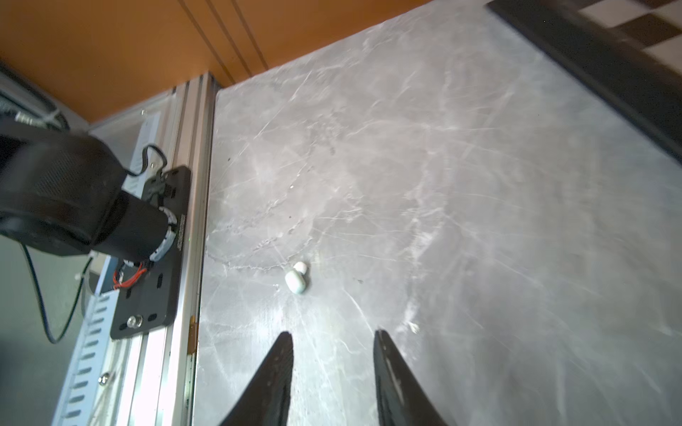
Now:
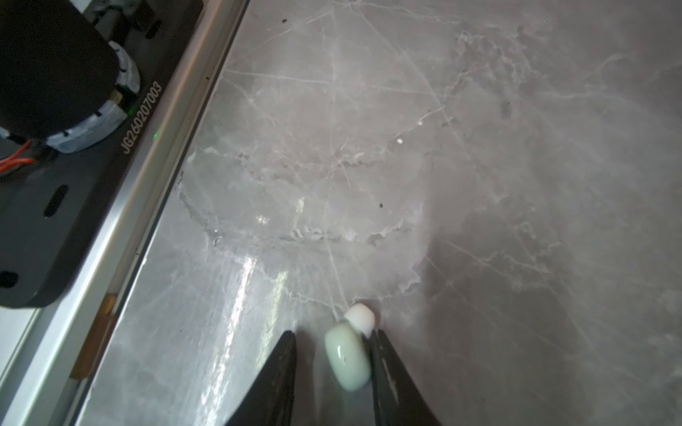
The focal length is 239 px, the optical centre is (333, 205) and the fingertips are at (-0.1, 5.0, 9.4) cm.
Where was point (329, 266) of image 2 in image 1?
[275, 251]
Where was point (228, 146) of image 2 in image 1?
[221, 225]
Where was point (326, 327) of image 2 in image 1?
[283, 274]
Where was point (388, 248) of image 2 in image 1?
[296, 232]
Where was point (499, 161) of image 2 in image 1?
[334, 174]
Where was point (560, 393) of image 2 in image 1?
[372, 250]
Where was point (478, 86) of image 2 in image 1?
[320, 146]
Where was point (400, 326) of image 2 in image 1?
[308, 258]
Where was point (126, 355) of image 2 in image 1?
[207, 323]
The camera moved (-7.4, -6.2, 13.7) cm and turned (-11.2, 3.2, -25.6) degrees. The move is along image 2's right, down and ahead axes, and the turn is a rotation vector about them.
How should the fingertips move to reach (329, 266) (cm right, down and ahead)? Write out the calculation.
Same point in image 1: (275, 251)
Lens distortion: small
Without the rotation = (275, 251) rotated by (11.2, -3.2, 25.6) degrees = (257, 173)
Shift in y = 173 − 266 = -93 px
Pixels from centre = 173 − 205 = -32 px
Depth = (focal length × move down − pixels from centre × move ahead) / shift = (239 × (-6.2) − (-32) × 13.7) / (-93) = (-1481.8 − (-438.4)) / (-93) = -1043.4 / (-93) = 11.2 cm
Right of the camera ≈ -0.2 cm
Down from the camera ≈ 2.7 cm
From the fingertips = (right, down, depth) − fingertips = (-0.2, 2.7, 11.2) − (-0.1, 5.0, 9.4) = (-0.1, -2.3, 1.8) cm
Is that point where the fingertips would close? no
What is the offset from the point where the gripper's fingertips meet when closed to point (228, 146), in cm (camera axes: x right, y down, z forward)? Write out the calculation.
Same point in image 1: (221, 225)
Lens distortion: small, but non-square pixels can throw off triangulation
Estimated depth ≈ 13.1 cm
Right of the camera = (x − centre x) × depth / focal length = (228 − 333) × 13.1 / 239 = -5.8 cm
Down from the camera = (y − centre y) × depth / focal length = (146 − 205) × 13.1 / 239 = -3.2 cm
From the fingertips = (right, down, depth) − fingertips = (-5.8, -3.2, 13.1) − (-0.1, 5.0, 9.4) = (-5.7, -8.2, 3.7) cm
Is that point where the fingertips would close? no
